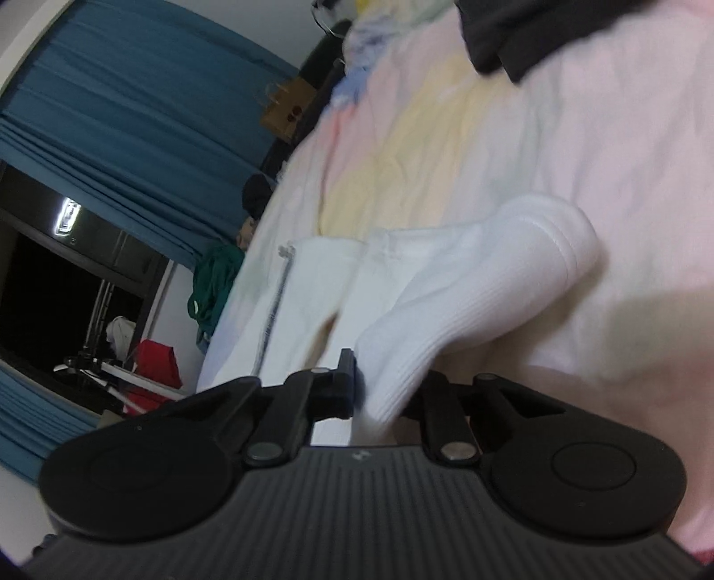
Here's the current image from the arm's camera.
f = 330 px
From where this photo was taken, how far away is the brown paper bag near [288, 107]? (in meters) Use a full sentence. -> Seen from the camera, the brown paper bag near [288, 107] lies at a depth of 1.643 m.
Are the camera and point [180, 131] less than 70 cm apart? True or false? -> False.
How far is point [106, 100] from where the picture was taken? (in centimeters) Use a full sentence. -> From where the picture was taken, point [106, 100] is about 129.1 cm away.
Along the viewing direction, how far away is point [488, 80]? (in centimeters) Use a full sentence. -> From where the picture was taken, point [488, 80] is about 29.6 cm away.
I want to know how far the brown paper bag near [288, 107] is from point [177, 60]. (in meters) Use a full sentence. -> distance from the brown paper bag near [288, 107] to point [177, 60] is roughly 0.859 m
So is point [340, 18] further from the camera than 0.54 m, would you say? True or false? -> True.
